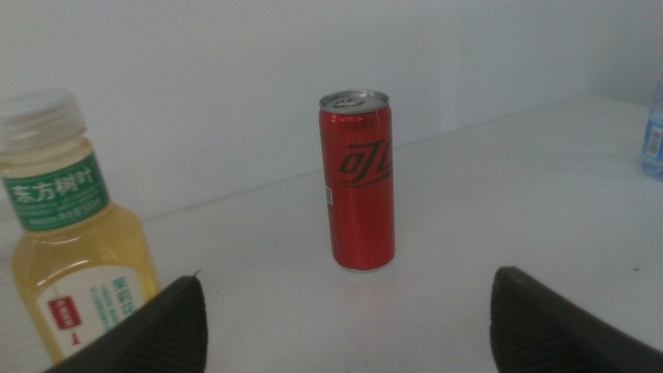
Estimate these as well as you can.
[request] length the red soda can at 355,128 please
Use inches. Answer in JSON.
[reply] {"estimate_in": 5.8}
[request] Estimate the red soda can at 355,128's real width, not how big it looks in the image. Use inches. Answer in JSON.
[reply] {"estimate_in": 2.0}
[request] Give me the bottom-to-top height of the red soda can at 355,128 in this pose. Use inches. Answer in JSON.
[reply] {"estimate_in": 5.9}
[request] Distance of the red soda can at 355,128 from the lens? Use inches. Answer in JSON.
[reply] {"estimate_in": 13.0}
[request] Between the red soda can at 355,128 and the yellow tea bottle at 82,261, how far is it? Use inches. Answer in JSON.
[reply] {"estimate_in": 7.4}
